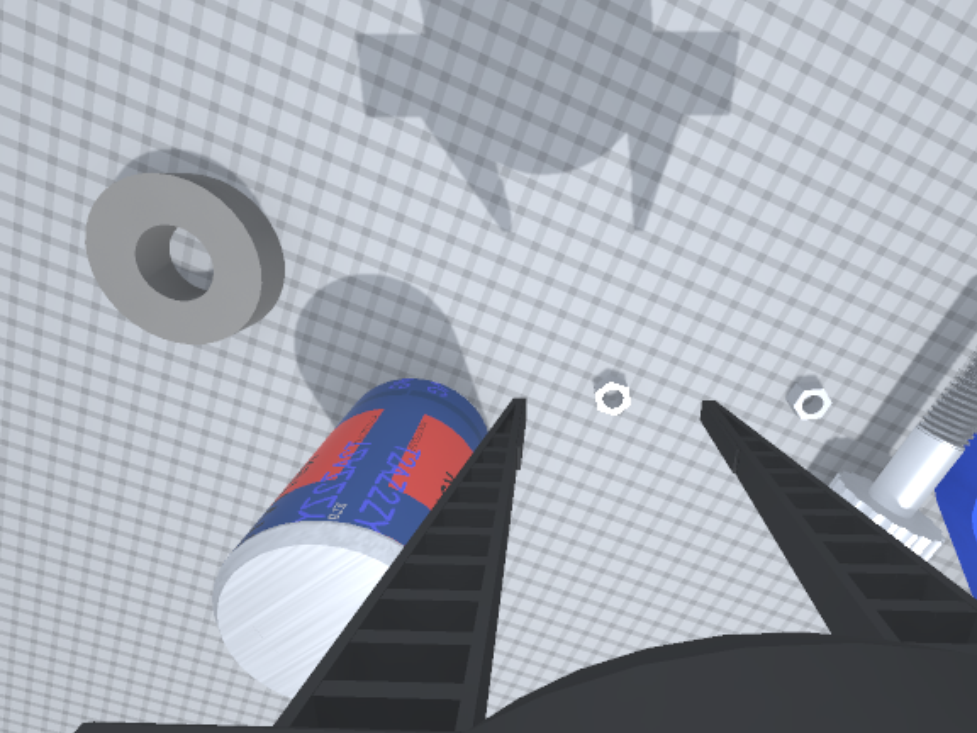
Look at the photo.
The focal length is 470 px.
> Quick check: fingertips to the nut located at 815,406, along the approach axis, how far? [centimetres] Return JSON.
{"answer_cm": 8.9}
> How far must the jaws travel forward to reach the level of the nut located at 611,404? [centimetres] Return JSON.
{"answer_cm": 8.8}
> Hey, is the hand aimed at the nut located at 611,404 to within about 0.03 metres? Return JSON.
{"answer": false}
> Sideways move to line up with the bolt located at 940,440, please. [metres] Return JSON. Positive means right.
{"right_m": 0.154}
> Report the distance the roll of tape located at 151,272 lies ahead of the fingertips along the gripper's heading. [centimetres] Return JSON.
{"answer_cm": 7.4}
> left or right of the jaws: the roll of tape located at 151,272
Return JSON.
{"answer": "left"}
